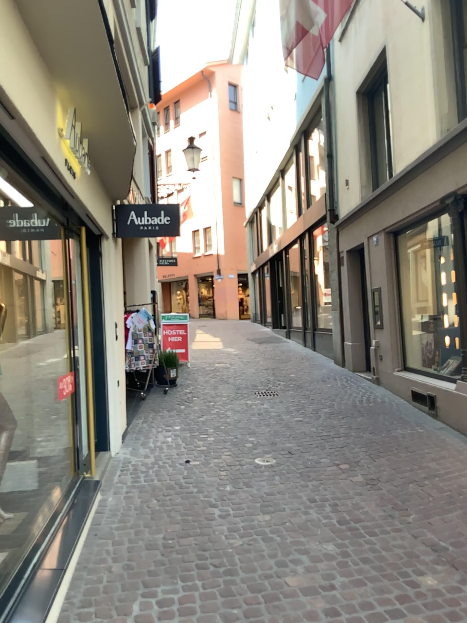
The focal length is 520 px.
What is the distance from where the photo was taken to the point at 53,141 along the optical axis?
2900mm

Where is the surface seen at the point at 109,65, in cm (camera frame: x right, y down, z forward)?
(-71, -138, 293)

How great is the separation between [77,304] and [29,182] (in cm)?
141

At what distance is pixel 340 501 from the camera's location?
13.4 feet

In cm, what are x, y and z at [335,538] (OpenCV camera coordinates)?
(68, 154, 350)

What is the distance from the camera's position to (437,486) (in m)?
4.33

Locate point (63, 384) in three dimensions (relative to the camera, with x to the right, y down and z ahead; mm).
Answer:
(-1253, 547, 3789)

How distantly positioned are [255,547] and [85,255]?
9.21 feet

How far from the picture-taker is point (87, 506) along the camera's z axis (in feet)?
12.9

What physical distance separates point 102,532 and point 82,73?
293 centimetres

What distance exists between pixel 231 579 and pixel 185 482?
1.55 metres

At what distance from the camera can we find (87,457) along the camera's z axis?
14.4 feet

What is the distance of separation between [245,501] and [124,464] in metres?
1.40

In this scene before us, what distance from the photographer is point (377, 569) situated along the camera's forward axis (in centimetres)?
311

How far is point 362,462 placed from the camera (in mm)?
4969

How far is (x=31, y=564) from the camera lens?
274cm

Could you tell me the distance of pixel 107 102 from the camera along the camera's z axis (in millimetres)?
3311
